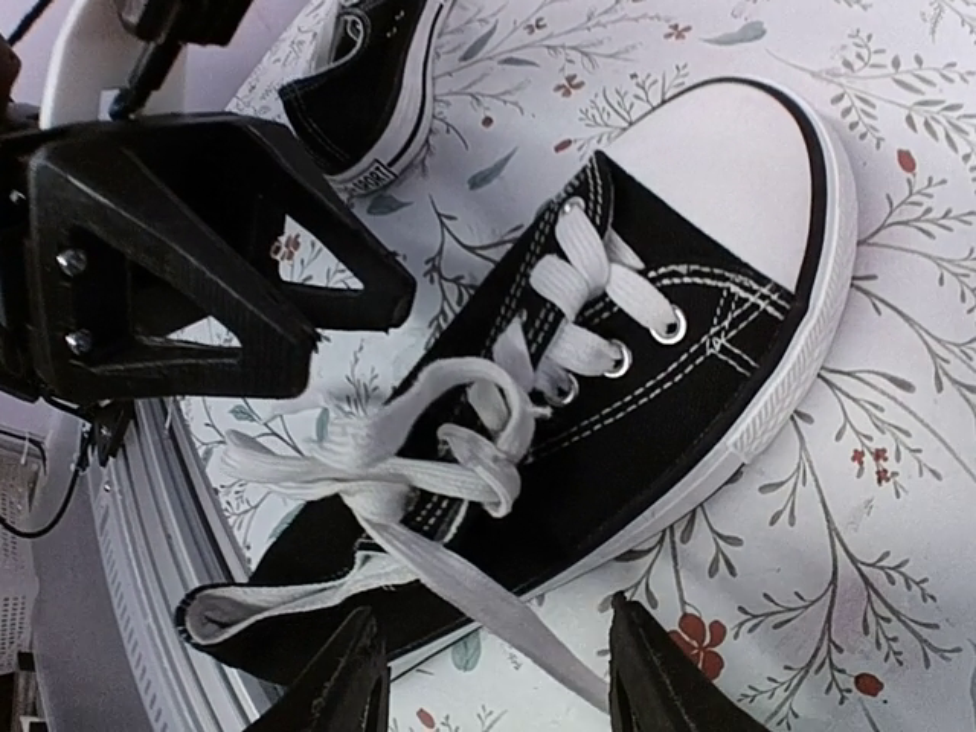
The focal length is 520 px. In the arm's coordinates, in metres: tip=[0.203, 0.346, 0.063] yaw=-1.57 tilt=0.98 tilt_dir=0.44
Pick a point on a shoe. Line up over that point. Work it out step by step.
Shoe: at (360, 113)
Going straight down, the gripper lands at: (515, 626)
Gap right in the picture ≈ -0.075 m
Gap up in the picture ≈ 0.207 m
Picture right, in the arm's axes = (cos(yaw), sin(yaw)) = (cos(-1.57), sin(-1.57)) = (0.001, -1.000)
Picture up, in the arm's axes = (-sin(yaw), cos(yaw)) = (1.000, 0.001)
Move = gap right · picture right + gap up · picture up = -0.075 · (0.001, -1.000) + 0.207 · (1.000, 0.001) = (0.207, 0.075) m
New position = tip + move = (0.203, 0.346) + (0.207, 0.075) = (0.410, 0.421) m
Distance to move = √(0.207² + 0.075²) = 0.220 m
Lined up already (within 0.02 m)? 0.220 ≥ 0.02, so no
